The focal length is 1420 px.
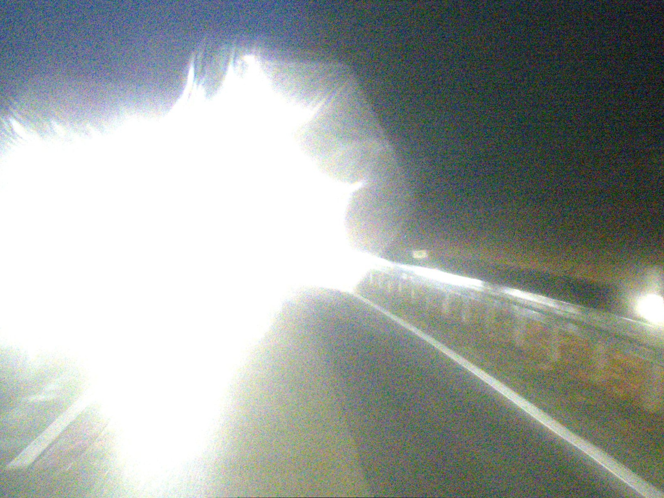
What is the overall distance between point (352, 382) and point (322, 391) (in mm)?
482

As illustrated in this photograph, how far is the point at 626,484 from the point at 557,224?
17.9 meters

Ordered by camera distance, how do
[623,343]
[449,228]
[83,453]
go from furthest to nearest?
[449,228], [623,343], [83,453]

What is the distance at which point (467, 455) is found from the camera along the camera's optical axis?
29.9 ft

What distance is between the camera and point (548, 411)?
37.8ft

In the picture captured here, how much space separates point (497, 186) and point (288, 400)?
2995 centimetres

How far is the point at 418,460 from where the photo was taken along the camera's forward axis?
9.04m

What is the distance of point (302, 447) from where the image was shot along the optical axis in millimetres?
9625

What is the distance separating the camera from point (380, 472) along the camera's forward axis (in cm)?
843

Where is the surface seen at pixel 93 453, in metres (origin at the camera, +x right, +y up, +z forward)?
(-1.53, -1.30, 9.09)

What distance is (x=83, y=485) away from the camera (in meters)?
8.10

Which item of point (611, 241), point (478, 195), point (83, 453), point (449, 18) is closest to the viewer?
point (83, 453)

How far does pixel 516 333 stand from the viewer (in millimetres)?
18144

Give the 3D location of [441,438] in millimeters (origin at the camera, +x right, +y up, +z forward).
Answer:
(763, -1308, 9912)

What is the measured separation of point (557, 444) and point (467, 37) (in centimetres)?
2962

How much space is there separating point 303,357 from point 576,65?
53.8 feet

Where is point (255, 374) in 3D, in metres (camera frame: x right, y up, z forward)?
(-0.77, -1.24, 14.19)

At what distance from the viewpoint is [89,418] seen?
428 inches

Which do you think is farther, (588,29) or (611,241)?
(588,29)

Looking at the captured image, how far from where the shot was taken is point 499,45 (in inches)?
1322

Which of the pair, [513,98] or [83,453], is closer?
[83,453]

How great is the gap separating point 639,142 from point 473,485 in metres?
18.7

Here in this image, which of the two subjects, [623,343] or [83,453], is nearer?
[83,453]
